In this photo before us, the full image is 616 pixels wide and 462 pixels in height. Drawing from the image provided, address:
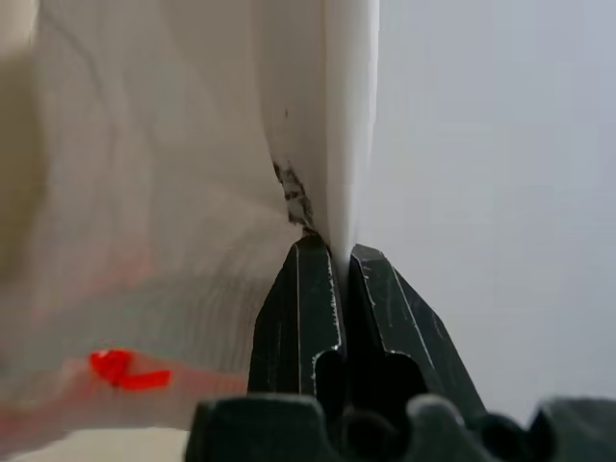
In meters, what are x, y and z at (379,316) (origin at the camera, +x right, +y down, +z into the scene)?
(0.013, 0.014, 0.063)

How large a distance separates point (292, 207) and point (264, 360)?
0.04 m

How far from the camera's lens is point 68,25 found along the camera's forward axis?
0.15 m

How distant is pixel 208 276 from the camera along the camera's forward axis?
0.381ft

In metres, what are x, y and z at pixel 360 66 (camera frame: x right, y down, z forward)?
(0.010, -0.028, 0.066)

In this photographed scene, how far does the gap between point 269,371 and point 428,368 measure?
2.4cm

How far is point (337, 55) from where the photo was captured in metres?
0.07

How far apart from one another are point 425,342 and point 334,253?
24mm

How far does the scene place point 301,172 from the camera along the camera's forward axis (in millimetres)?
79

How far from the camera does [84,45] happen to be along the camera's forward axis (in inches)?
6.03

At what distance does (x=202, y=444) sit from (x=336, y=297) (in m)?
0.03

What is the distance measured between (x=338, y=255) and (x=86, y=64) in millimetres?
143

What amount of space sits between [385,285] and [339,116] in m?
0.03

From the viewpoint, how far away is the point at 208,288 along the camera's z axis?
0.378 ft

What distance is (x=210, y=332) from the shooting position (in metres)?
0.11

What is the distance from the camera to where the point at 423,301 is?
66mm

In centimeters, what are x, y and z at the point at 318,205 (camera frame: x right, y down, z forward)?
(0.3, -0.5, 7.6)

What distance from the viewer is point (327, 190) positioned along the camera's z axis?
74 mm
